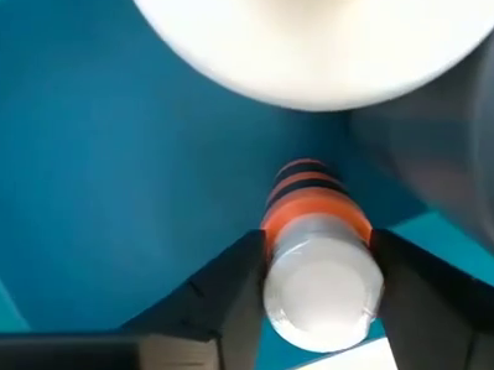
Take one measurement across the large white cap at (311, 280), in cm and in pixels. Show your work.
Real size ≈ 2.4 cm
Edge pixels: (270, 269), (378, 300)
Size in the image = √((378 − 270)² + (300 − 269)²) = 112 px
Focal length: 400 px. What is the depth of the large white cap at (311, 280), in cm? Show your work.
Distance = focal length × real size / size in the image = 400 × 2.4 / 112 = 8.6 cm
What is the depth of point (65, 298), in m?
0.20
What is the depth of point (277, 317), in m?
0.09
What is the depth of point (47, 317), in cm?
20.1
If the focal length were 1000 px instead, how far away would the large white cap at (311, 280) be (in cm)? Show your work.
Distance = focal length × real size / size in the image = 1000 × 2.4 / 112 = 21.4 cm
